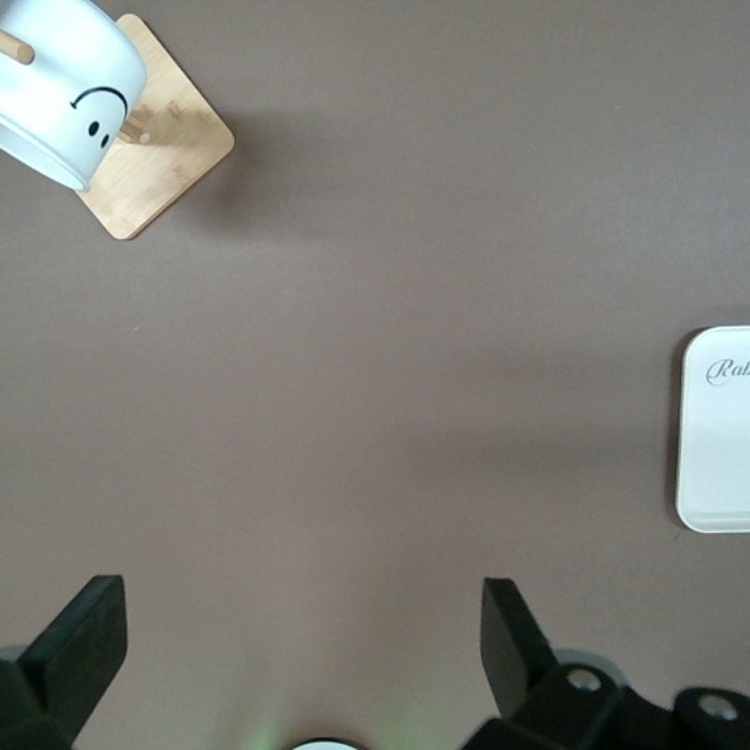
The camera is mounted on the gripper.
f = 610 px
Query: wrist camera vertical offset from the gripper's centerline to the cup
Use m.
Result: Up 0.198 meters.
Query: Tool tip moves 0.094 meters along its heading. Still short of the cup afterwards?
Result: Yes.
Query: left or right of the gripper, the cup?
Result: Left.
